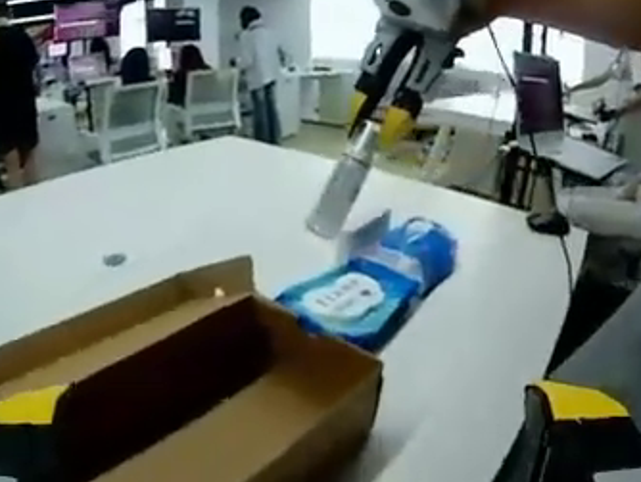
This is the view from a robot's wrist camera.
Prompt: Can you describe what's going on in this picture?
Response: A robotic gripper with yellow-tipped fingers is holding a slim, pale bottle-like item above a white table. An open cardboard box and a blue package sit on the tabletop. Behind it is a bright office with chairs, screens and several people.

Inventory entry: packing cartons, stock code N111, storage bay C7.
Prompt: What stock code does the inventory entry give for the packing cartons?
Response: Stock code N111

Prompt: distance between the blue soft pack at pixel <371, 292> and pixel <79, 183>?
Response: approximately 33.4 in

Prompt: i need the depth for the blue soft pack at pixel <371, 292>
Response: approximately 19.5 in

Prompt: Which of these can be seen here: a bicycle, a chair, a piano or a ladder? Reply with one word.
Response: Chair

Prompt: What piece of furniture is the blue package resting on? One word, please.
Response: Table

Prompt: Length of the straight line joining pixel <8, 214> and pixel <557, 398>?
Response: approximately 40.5 in

